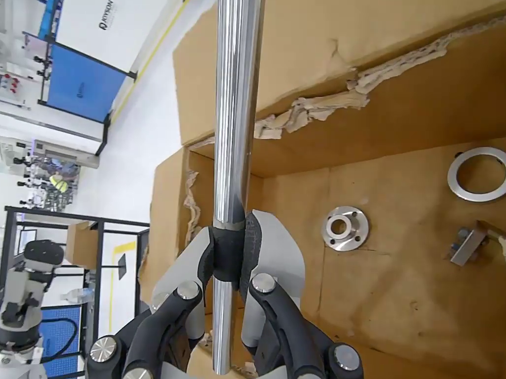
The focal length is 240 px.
In the OpenGL convention, where the camera looks down the negative z axis, which object has the more negative z value, the rod near x=237, y=97 or the round flange near x=344, y=228?
the round flange

If I poke the small metal bracket near x=468, y=245 on its left side, will it slide toward the centre of the photo?
no

Moving at the same steady speed straight from the camera, which could the gripper reach last, the rod near x=237, y=97 or the small metal bracket near x=468, y=245?
the small metal bracket

Which way, left or right, should the view swing so the shot moves off the small metal bracket near x=468, y=245 and onto the round flange near x=344, y=228?
left

Is the round flange near x=344, y=228 closer to the right or left edge of the photo?
right

